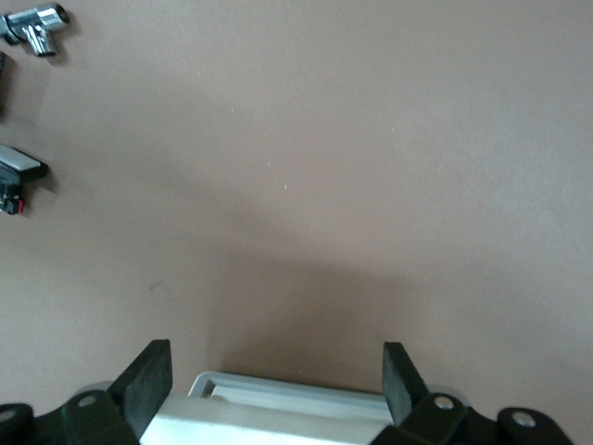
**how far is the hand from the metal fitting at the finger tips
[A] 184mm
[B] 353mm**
B

